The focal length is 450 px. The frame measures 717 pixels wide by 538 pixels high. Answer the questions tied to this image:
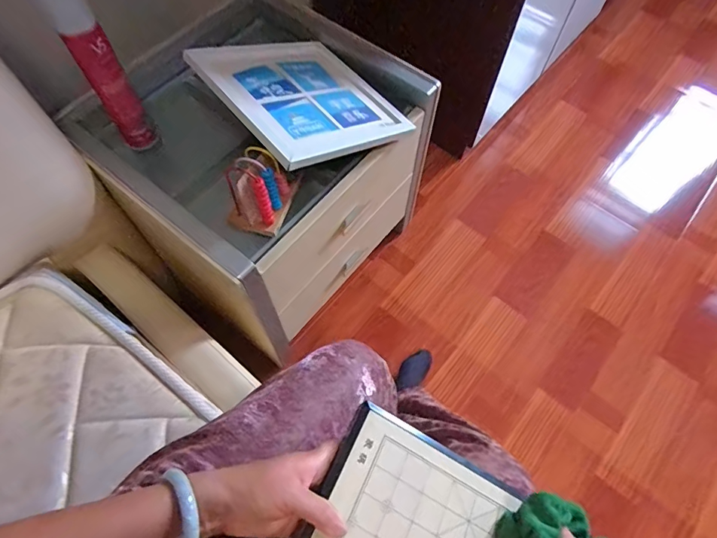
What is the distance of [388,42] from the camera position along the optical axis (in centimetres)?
109.9

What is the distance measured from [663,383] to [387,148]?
2.869ft

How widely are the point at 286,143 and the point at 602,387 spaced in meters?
0.914

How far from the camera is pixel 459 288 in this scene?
116.5 centimetres

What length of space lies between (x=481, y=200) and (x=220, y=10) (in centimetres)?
81.2

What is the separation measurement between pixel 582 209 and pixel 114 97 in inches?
47.33

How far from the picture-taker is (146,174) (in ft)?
3.015

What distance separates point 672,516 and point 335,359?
2.982 ft

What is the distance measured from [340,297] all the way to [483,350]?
374 millimetres

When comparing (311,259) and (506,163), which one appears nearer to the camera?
(311,259)

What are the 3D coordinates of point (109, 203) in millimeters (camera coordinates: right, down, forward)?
(-414, -110, 744)

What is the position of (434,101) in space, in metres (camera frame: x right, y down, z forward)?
(0.140, -0.309, 0.825)

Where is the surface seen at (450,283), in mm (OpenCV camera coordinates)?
(239, 38, 1171)

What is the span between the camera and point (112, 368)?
583mm

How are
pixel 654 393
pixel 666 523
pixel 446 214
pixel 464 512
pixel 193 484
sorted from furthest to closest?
1. pixel 446 214
2. pixel 654 393
3. pixel 666 523
4. pixel 464 512
5. pixel 193 484

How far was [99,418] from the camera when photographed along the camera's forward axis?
55.6cm

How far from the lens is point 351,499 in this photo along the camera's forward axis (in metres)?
0.415

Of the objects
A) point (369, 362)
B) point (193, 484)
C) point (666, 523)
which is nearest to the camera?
point (193, 484)

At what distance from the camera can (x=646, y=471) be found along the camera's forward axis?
990 mm

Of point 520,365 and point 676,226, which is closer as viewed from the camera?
point 520,365

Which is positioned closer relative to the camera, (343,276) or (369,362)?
(369,362)

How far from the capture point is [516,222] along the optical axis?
1266mm

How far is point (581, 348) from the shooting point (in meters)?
1.090
